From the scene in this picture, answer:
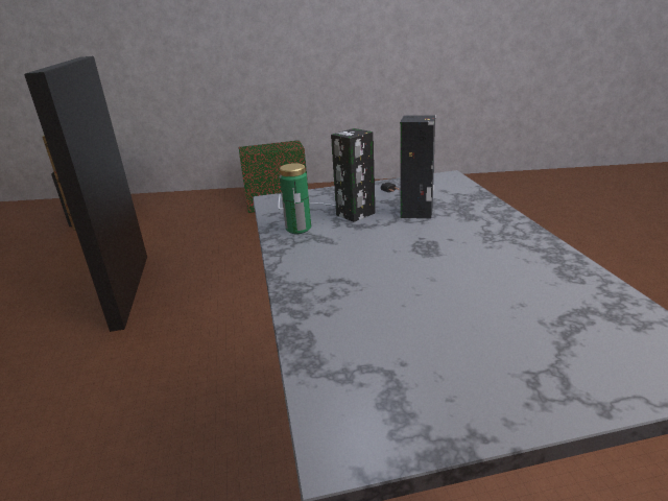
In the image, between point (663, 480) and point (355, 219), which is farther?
point (663, 480)

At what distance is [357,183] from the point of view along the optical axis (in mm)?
1127

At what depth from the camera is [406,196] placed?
1138mm

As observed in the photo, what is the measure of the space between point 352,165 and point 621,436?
0.731m

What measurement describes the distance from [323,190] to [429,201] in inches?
14.08

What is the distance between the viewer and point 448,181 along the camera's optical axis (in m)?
1.379

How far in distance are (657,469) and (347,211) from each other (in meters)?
1.311

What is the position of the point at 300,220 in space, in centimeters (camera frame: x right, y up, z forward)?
(-7.7, 6.7, 110.0)

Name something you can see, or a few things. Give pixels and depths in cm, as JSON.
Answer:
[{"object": "box", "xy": [354, 173], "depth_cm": 111.1}, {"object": "jar", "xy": [295, 198], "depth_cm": 107.5}]

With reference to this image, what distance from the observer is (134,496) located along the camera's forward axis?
1.563 metres

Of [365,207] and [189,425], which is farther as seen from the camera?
[189,425]

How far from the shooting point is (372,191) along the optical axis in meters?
1.169

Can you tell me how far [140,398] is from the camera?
1.967m

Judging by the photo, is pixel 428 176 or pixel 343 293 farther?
pixel 428 176

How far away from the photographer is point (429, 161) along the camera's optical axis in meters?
1.087

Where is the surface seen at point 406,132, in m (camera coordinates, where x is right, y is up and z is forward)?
(0.160, 0.261, 1.070)

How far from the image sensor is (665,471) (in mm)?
1520

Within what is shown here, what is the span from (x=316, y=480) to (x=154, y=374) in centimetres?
175.5
